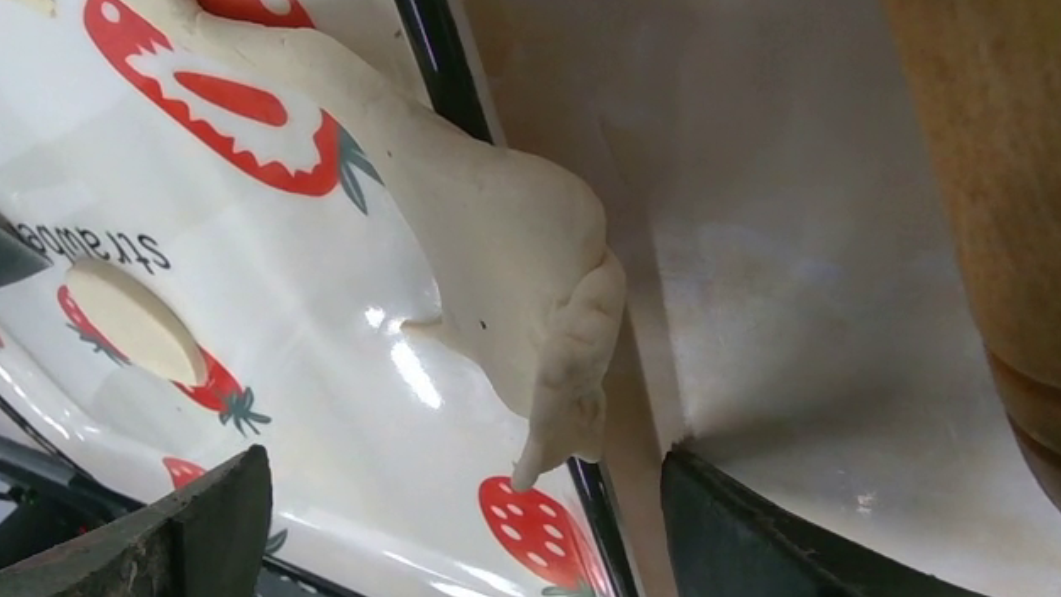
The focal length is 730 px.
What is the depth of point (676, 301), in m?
0.12
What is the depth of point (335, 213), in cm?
14.1
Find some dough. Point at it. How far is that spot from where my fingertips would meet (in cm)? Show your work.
Where the fingertips would meet: pixel (466, 465), depth ~ 14.9 cm
Dough: pixel (119, 305), depth ~ 22.0 cm
Ahead = object depth - fingertip depth = 22.0 - 14.9 = 7.1 cm
Right of the fingertips ~ -10.7 cm
Down from the fingertips ~ -3.8 cm
Straight-line distance = sqrt(ahead**2 + right**2 + down**2) = sqrt(7.1**2 + (-10.7)**2 + (-3.8)**2) = 13.4 cm
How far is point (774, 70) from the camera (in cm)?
8.5
